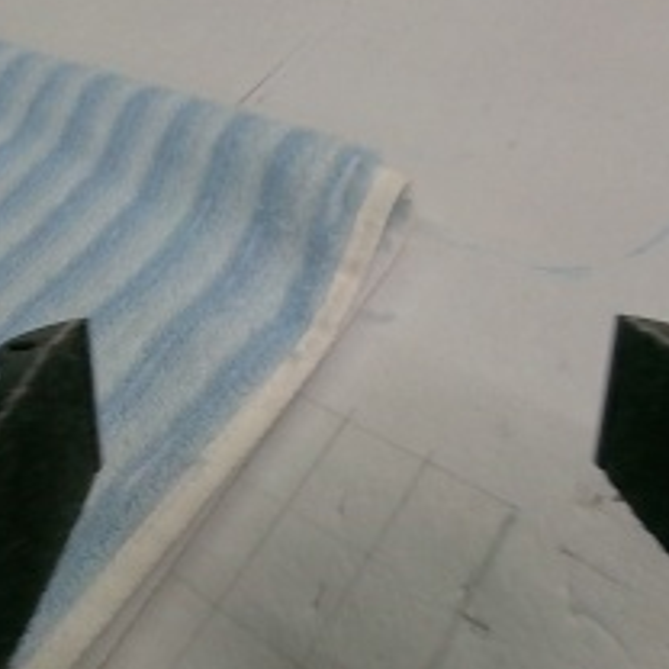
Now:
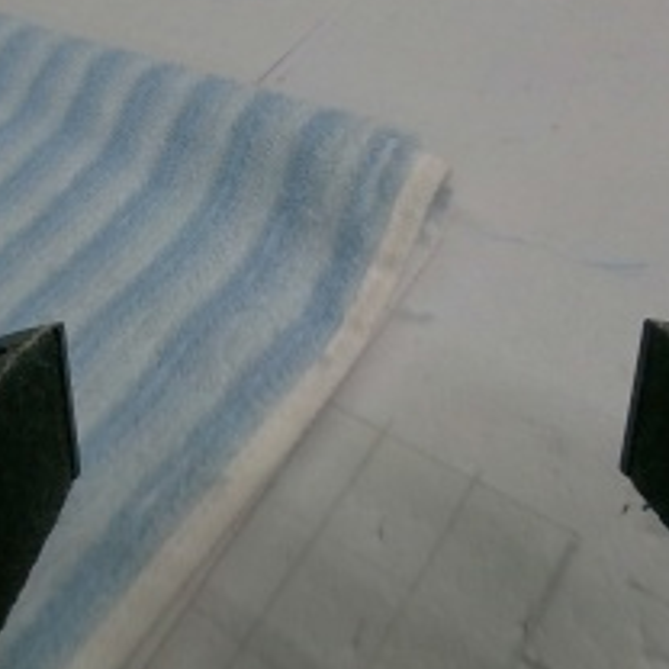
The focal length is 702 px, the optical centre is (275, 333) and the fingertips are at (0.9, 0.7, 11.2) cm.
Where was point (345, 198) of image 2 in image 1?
[314, 210]
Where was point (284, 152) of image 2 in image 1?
[259, 169]
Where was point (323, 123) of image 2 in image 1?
[294, 142]
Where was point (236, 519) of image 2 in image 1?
[212, 496]
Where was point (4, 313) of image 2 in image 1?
[5, 316]
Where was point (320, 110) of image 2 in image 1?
[292, 130]
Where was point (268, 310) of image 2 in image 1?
[245, 312]
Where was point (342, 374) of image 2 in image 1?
[311, 369]
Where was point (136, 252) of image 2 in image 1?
[126, 260]
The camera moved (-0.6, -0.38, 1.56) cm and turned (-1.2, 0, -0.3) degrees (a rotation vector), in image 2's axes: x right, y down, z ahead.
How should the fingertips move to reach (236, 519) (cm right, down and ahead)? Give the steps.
Match in image 1: (212, 496)
Lens distortion: small
Corrected for the turn = (212, 496) rotated by (1.2, 0, 0.3) degrees = (211, 480)
Parallax in y = 480 - 519 = -39 px
Pixels from centre = 480 - 333 = 147 px
Depth = (focal length · move down - pixels from centre · move ahead) / parallax = (702 · (-0.38) - 147 · 1.56) / (-39) = (-266.76 - 229.32) / (-39) = -496.08 / (-39) = 12.7 cm
Right of the camera = (x - centre x) · depth / focal length = (236 - 275) · 12.7 / 702 = -0.7 cm
Down from the camera = (y - centre y) · depth / focal length = (519 - 333) · 12.7 / 702 = 3.4 cm
From the fingertips = (right, down, depth) - fingertips = (-0.7, 3.4, 12.7) - (0.9, 0.7, 11.2) = (-1.6, 2.7, 1.5) cm
Between the fingers? no
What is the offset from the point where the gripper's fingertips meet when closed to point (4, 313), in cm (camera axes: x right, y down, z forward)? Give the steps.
Match in image 1: (5, 316)
Lens distortion: small
Corrected for the turn = (5, 316) rotated by (1.2, 0, 0.3) degrees = (5, 300)
Parallax in y = 300 - 313 = -13 px
Pixels from centre = 300 - 333 = -33 px
Depth = (focal length · move down - pixels from centre · move ahead) / parallax = (702 · (-0.38) - (-33) · 1.56) / (-13) = (-266.76 - (-51.48)) / (-13) = -215.28 / (-13) = 16.6 cm
Right of the camera = (x - centre x) · depth / focal length = (4 - 275) · 16.6 / 702 = -6.4 cm
Down from the camera = (y - centre y) · depth / focal length = (313 - 333) · 16.6 / 702 = -0.5 cm
From the fingertips = (right, down, depth) - fingertips = (-6.4, -0.5, 16.6) - (0.9, 0.7, 11.2) = (-7.3, -1.2, 5.4) cm
Between the fingers? no
